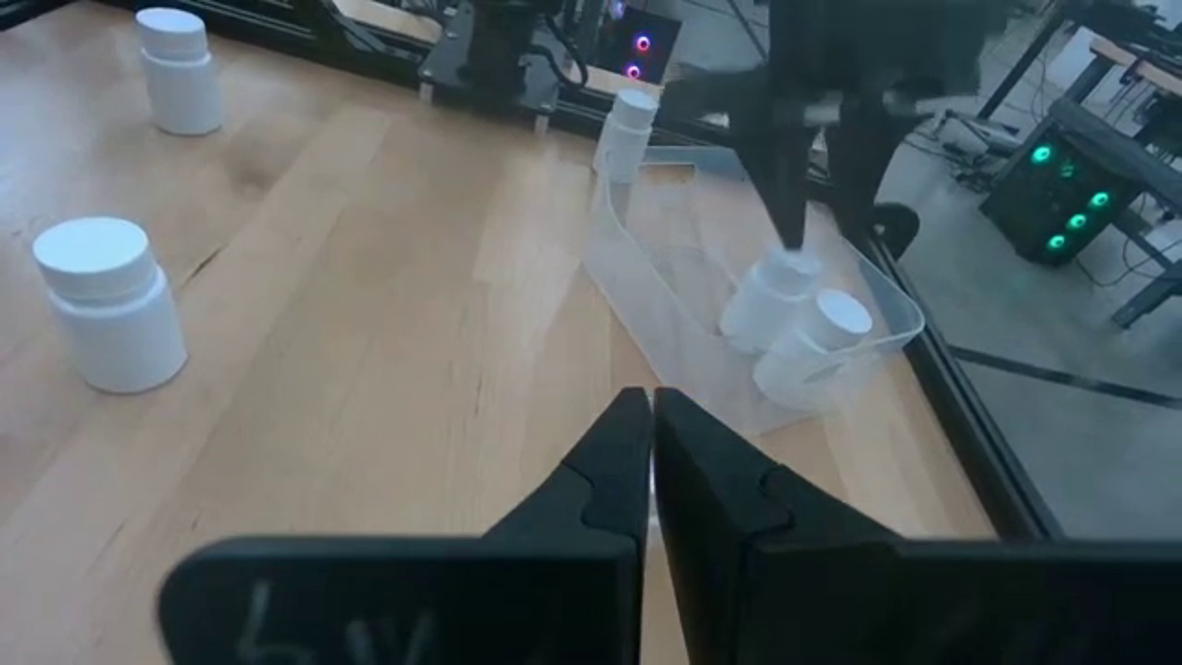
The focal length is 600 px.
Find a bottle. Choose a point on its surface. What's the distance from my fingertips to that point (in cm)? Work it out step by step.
Where the fingertips would meet: at (647, 432), depth ≈ 10.9 cm
Bottle: at (113, 305), depth ≈ 23.5 cm
Ahead = object depth - fingertip depth = 23.5 - 10.9 = 12.6 cm
Right of the fingertips ≈ -19.9 cm
Down from the fingertips ≈ -2.8 cm
Total distance = √(ahead² + right² + down²) = √(12.6² + (-19.9)² + (-2.8)²) = 23.7 cm
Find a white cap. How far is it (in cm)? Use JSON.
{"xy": [93, 252], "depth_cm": 22.9}
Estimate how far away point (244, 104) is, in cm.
45.1
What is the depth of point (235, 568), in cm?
3.4
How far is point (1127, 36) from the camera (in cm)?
285.5
